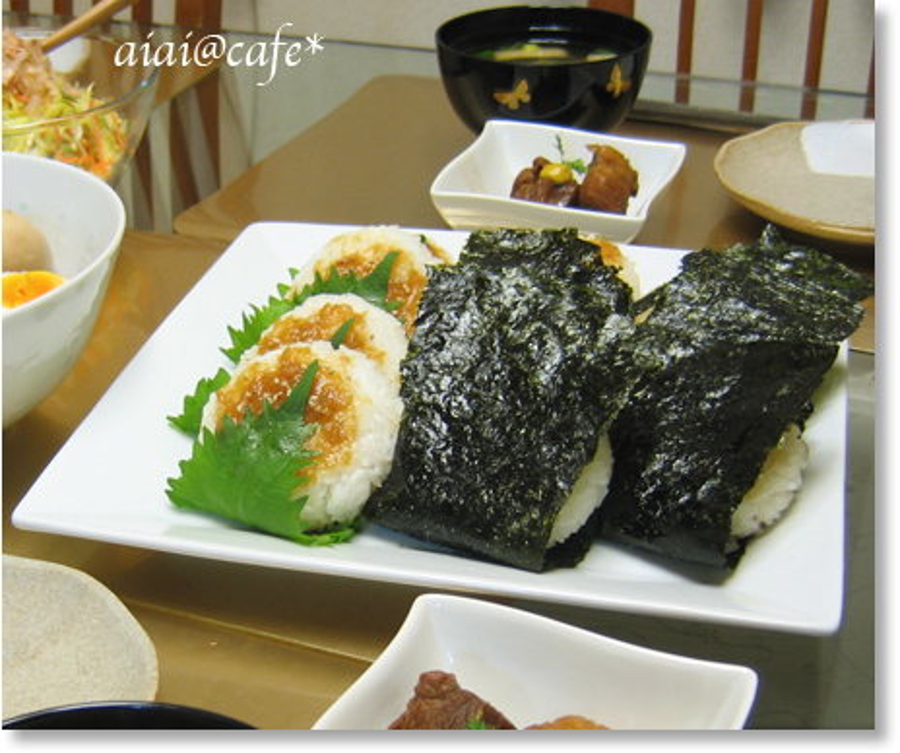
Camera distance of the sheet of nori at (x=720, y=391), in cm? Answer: 55.9 cm
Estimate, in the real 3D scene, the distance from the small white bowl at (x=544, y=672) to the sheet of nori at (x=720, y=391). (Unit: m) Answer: 0.127 m
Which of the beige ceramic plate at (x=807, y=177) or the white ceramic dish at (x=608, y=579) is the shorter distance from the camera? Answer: the white ceramic dish
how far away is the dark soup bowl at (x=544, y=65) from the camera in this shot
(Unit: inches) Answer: 33.8 in
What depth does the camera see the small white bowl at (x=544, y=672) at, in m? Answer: 0.492 m
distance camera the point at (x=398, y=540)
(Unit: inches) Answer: 22.6 in
